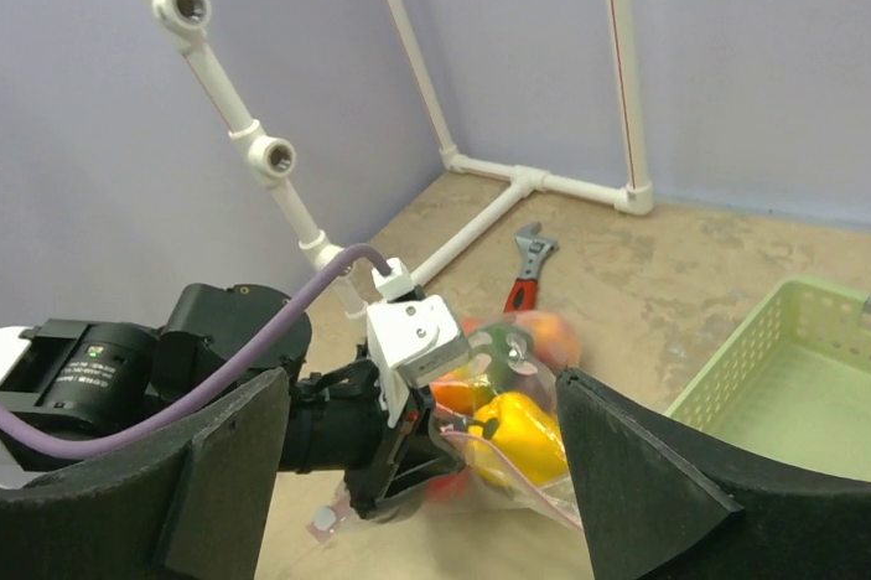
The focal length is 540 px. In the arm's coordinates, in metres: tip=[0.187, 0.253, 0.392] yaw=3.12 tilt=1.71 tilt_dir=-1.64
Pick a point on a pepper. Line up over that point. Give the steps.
Pepper: pixel (519, 431)
Where the gripper would land: below the picture
Offset right in the picture ~ -0.009 m
Offset up in the picture ~ 0.172 m
Picture right, in the arm's axes = (cos(yaw), sin(yaw)) = (cos(3.12), sin(3.12)) = (-1.000, 0.022)
Picture up, in the arm's axes = (-sin(yaw), cos(yaw)) = (-0.022, -1.000)
Move = offset right * picture right + offset up * picture up = -0.009 * (-1.000, 0.022) + 0.172 * (-0.022, -1.000) = (0.005, -0.172) m
Target = tip + move = (0.187, 0.253) + (0.005, -0.172) = (0.192, 0.081) m
Length of the move = sqrt(0.005**2 + (-0.172)**2) = 0.172 m
Lined up before the move (within 0.02 m)? 0.172 >= 0.02, so no
